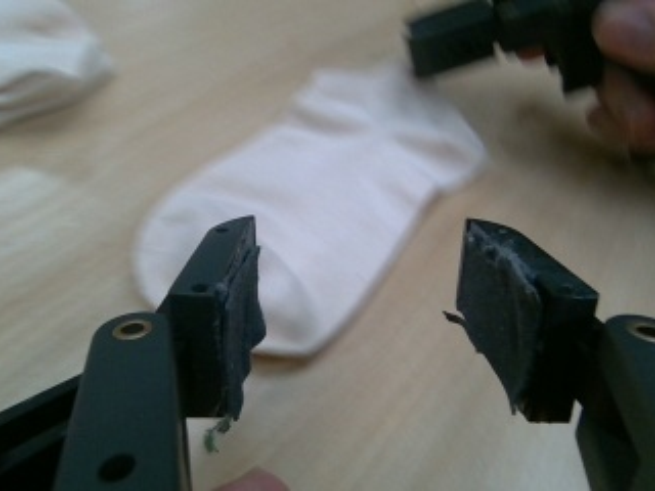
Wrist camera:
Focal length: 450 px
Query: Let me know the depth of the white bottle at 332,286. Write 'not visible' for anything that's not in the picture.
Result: not visible
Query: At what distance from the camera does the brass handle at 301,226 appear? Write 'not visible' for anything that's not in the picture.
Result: not visible
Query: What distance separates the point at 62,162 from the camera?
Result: 0.172 m
